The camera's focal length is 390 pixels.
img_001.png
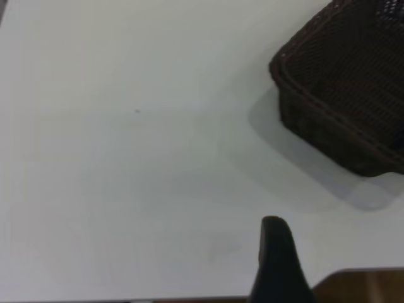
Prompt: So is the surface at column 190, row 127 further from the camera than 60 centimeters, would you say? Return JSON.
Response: {"estimate": false}

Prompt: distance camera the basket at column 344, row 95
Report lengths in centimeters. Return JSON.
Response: {"estimate_cm": 50.1}

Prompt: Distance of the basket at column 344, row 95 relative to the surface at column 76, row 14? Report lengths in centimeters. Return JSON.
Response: {"estimate_cm": 39.9}

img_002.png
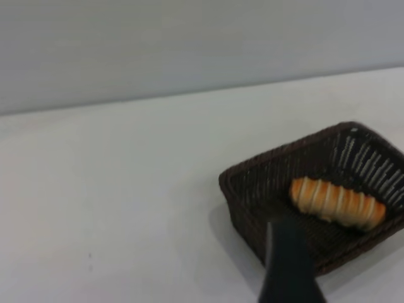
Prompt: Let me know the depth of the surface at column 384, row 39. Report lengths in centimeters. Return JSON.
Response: {"estimate_cm": 87.6}

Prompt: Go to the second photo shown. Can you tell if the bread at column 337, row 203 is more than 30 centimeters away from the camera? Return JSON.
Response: {"estimate": true}

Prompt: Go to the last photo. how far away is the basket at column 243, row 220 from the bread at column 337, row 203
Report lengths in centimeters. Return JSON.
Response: {"estimate_cm": 16.4}

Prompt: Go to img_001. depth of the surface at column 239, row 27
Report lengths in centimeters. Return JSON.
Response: {"estimate_cm": 56.3}

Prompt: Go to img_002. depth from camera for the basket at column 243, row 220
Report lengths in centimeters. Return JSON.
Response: {"estimate_cm": 54.4}

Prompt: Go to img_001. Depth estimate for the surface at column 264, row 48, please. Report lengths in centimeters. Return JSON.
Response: {"estimate_cm": 54.5}

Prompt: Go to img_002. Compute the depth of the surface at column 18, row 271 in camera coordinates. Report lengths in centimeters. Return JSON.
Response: {"estimate_cm": 55.6}

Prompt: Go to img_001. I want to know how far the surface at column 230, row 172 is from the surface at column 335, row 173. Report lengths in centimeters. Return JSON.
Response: {"estimate_cm": 12.2}

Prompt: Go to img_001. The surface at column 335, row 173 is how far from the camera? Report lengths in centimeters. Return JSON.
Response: {"estimate_cm": 45.7}

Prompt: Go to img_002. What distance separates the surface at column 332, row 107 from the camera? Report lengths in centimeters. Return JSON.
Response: {"estimate_cm": 84.7}

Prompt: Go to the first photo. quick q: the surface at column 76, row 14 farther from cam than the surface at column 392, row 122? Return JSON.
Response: {"estimate": true}

